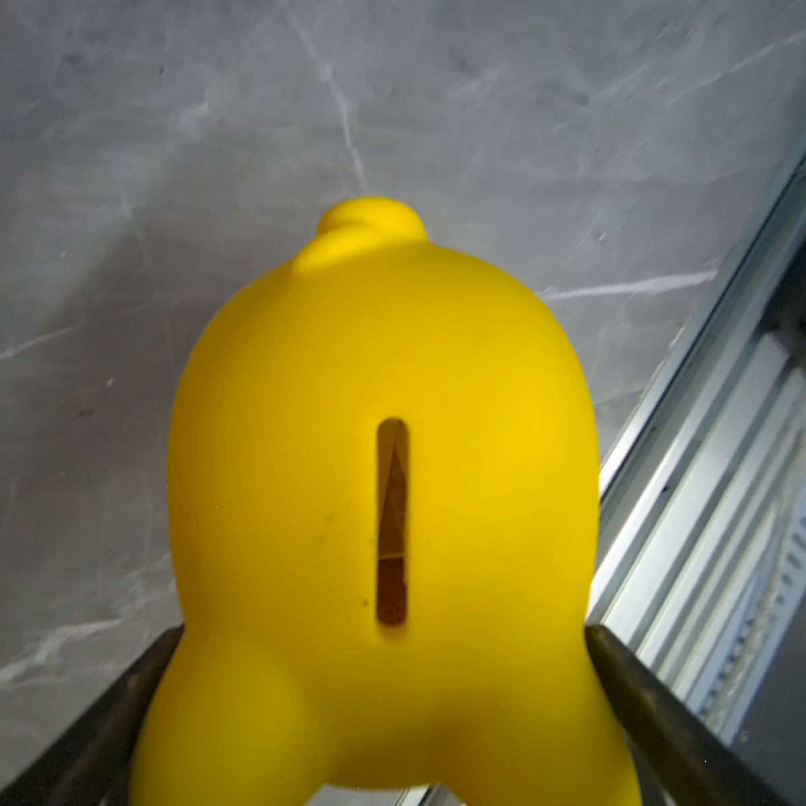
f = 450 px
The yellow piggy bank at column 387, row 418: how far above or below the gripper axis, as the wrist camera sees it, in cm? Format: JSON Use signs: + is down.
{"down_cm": -5.5}

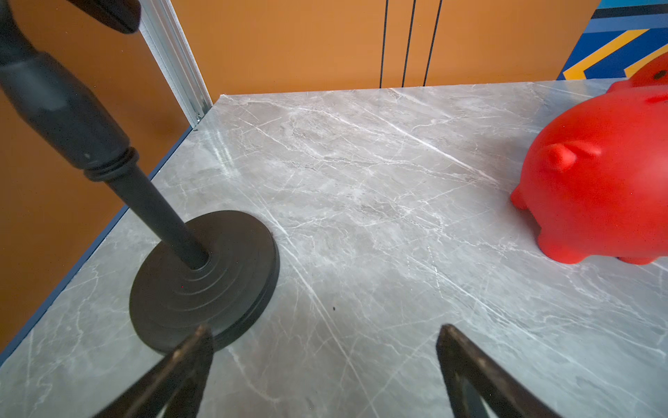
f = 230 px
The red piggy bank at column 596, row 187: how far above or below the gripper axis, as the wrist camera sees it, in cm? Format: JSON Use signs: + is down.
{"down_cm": -3.5}

